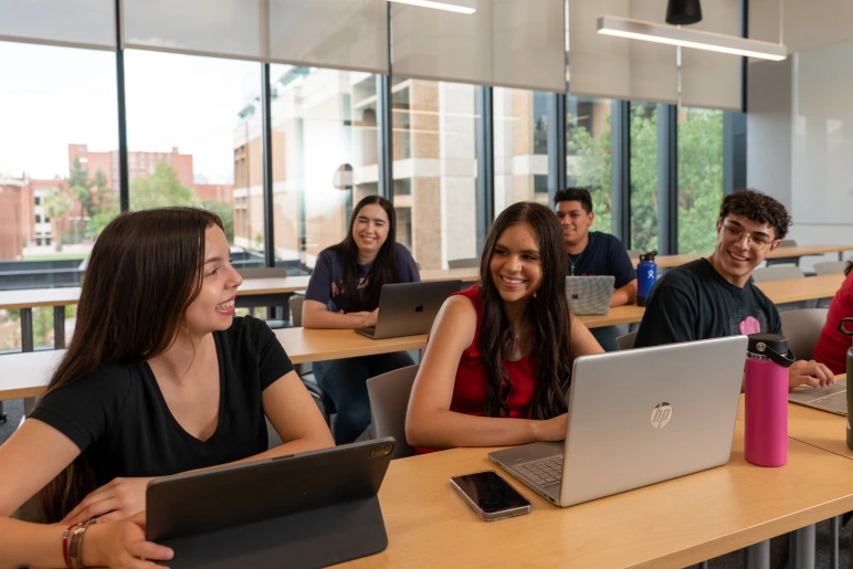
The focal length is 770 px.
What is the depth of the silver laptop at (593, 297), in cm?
351.0
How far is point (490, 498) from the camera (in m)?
1.298
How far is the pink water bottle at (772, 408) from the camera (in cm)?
144.1
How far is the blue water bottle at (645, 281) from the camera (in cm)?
381.2
